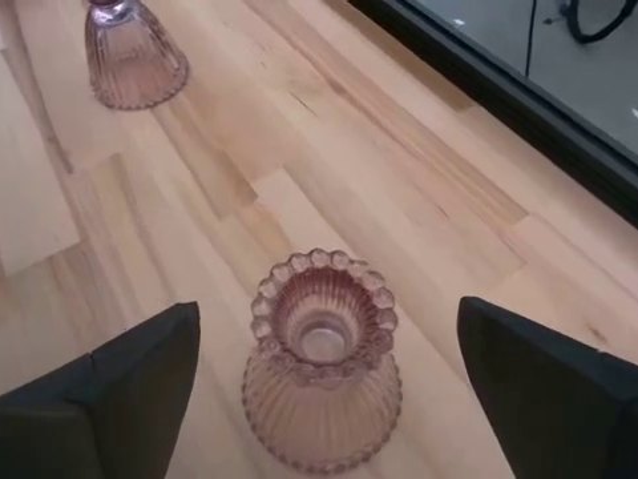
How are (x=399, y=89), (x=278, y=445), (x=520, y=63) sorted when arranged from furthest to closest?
(x=520, y=63)
(x=399, y=89)
(x=278, y=445)

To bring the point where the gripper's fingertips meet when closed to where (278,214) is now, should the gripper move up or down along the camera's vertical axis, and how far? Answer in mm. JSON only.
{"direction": "up", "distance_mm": 33}

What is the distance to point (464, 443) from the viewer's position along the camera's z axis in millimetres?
181

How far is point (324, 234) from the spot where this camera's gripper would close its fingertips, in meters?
0.126

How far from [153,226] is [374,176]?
0.424 feet

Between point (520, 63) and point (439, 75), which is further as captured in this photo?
point (520, 63)

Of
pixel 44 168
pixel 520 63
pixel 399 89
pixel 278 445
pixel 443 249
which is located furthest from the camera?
pixel 520 63

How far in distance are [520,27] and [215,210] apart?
1.902 meters

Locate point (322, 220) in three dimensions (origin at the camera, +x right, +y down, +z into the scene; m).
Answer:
(0.001, -0.011, 0.238)

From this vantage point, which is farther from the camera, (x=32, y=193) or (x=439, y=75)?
(x=439, y=75)

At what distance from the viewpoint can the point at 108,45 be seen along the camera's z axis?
26.0 centimetres

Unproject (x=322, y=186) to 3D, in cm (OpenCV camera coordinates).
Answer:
(0.1, -3.0, 25.0)

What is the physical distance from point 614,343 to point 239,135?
9.00 inches

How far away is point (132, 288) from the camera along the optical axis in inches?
8.49

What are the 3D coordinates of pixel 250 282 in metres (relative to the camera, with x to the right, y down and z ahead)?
(-0.035, 0.022, 0.218)

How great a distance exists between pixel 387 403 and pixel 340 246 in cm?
8.1

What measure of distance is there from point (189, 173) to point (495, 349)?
0.209 m

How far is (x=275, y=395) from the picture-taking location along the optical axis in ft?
0.615

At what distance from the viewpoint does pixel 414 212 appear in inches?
9.52

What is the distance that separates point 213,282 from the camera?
218mm

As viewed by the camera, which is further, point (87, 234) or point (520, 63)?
point (520, 63)

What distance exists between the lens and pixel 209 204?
0.244 metres

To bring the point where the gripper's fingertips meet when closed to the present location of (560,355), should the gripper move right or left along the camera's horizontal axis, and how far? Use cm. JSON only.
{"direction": "right", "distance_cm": 3.8}

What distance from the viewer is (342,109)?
283 millimetres

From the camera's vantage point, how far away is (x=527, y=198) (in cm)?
24.6

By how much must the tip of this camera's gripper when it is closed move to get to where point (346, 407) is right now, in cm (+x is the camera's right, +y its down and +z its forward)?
(0.8, 5.4, 7.7)
